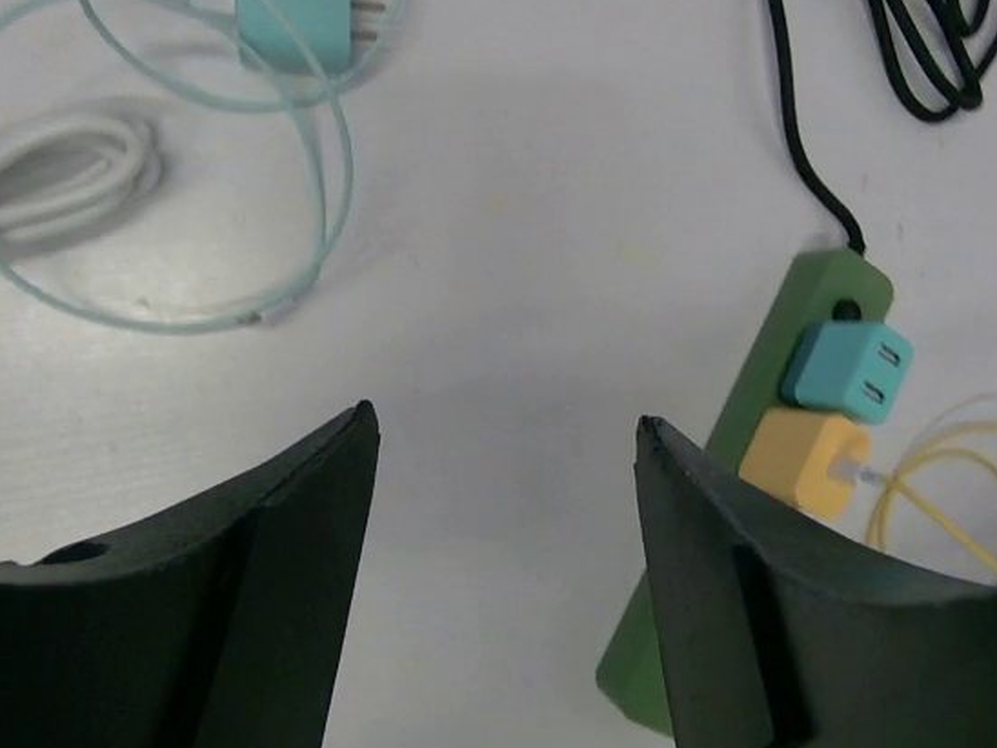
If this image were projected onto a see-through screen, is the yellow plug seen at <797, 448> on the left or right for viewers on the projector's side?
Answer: right
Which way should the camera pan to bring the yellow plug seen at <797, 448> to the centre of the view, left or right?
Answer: right
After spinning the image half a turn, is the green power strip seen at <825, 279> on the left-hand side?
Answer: yes
